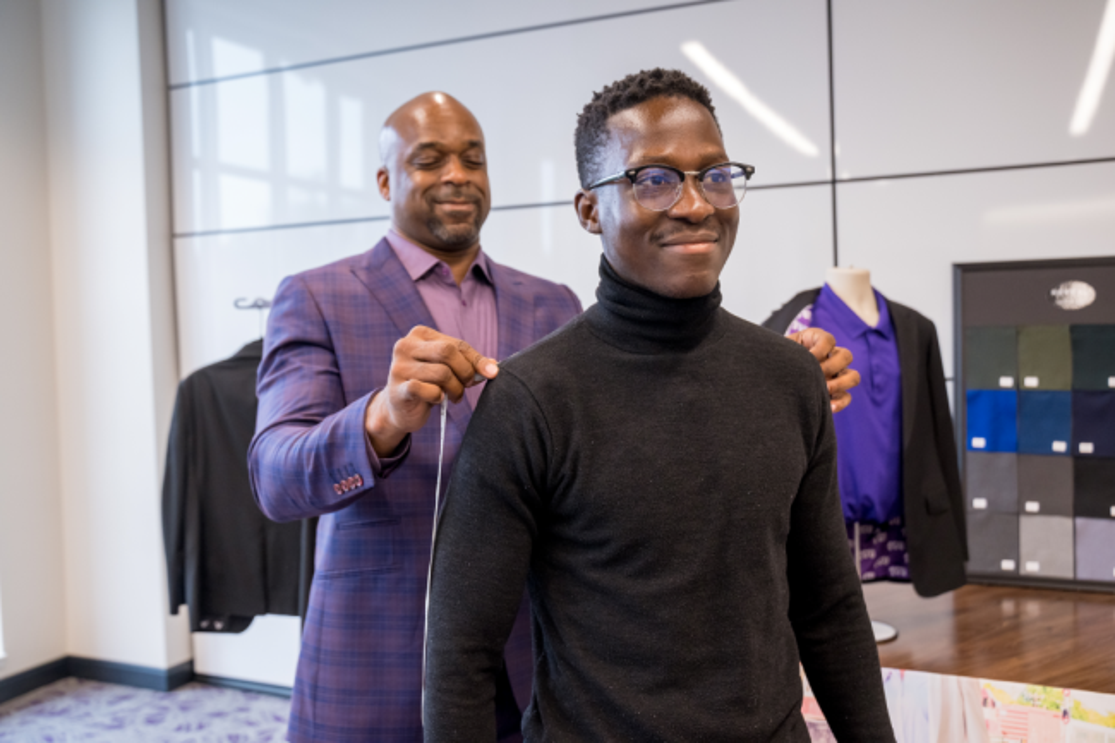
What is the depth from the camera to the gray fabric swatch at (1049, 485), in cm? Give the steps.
Edge pixels: (1045, 455), (1045, 514)
Actual span across the line of sight ≈ 17.3 cm
Span in the image = 514 − 455 = 59 px
Focal length ≈ 840 px
Depth = focal length × actual span ÷ span in the image = 840 × 17.3 ÷ 59 = 246.3 cm
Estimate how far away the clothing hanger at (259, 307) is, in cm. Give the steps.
Edge pixels: (259, 296), (259, 338)
Actual span across the line of sight ≈ 17.5 cm
Span in the image = 338 − 296 = 42 px
Depth = focal length × actual span ÷ span in the image = 840 × 17.5 ÷ 42 = 350.0 cm
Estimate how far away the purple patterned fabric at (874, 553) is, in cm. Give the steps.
Edge pixels: (896, 516), (904, 581)
Actual span across the line of sight ≈ 17.2 cm
Span in the image = √((904 − 896)² + (581 − 516)²) = 65 px
Depth = focal length × actual span ÷ span in the image = 840 × 17.2 ÷ 65 = 222.3 cm
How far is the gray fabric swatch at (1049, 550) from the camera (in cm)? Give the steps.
Edge pixels: (1047, 515), (1047, 576)
Actual span across the line of sight ≈ 17.6 cm
Span in the image = 576 − 515 = 61 px
Depth = focal length × actual span ÷ span in the image = 840 × 17.6 ÷ 61 = 242.4 cm
